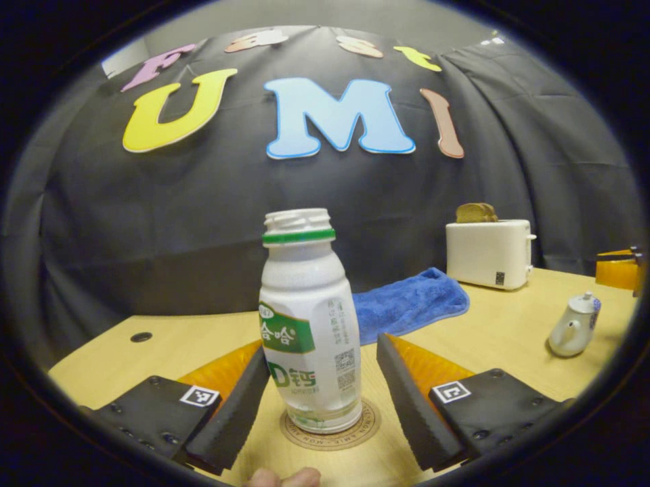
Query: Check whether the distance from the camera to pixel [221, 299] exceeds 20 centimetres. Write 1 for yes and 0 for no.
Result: 1
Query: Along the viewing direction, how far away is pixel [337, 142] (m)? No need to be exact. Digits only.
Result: 0.43
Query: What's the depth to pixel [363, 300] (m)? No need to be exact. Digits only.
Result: 0.38
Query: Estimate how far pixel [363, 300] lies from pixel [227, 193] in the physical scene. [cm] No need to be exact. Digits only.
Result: 36
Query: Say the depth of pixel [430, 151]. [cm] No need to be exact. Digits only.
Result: 50
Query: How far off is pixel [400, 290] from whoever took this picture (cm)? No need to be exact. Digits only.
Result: 37
